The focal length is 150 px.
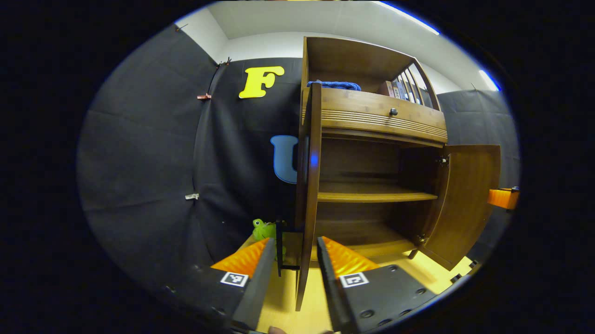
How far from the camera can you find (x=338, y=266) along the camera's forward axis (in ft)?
0.26

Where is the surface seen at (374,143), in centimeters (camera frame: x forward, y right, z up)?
(72.5, 43.1, 16.0)

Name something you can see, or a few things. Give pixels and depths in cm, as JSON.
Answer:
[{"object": "green plush toy", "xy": [262, 228], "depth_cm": 55.7}]

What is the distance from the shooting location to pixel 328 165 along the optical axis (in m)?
0.76

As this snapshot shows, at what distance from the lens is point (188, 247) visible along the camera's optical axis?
62.0 cm

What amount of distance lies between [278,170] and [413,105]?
788 millimetres

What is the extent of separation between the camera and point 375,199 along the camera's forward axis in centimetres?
41.6

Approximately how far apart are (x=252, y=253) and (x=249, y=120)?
89.2cm

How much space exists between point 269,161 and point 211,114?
1.781ft

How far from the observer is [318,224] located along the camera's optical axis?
0.79 m

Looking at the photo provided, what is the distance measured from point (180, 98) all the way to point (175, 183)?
0.55 metres

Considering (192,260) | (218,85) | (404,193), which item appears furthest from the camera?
(218,85)

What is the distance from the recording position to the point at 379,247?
524mm

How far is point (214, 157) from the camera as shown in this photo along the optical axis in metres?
0.83

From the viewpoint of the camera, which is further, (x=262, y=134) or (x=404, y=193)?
(x=262, y=134)

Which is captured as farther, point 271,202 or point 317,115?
point 271,202

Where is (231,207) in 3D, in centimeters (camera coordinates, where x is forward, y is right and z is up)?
(88.4, -42.8, -28.4)

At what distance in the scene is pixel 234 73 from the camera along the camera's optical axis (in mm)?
815
